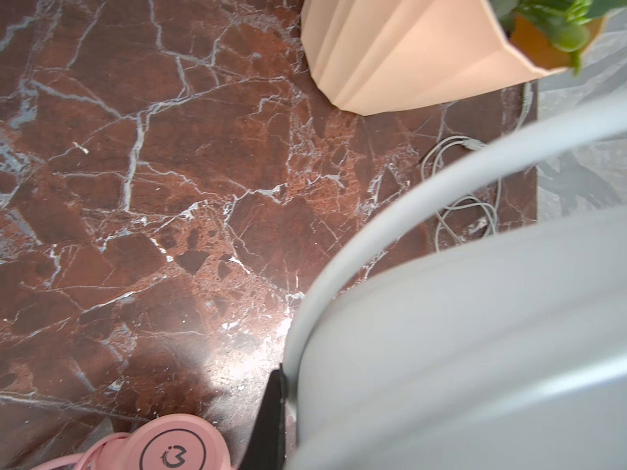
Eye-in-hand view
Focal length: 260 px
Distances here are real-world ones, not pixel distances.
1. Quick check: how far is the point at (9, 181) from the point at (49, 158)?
3.1 cm
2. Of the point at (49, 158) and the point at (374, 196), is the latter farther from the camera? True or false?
true
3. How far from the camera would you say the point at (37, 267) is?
19.6 cm
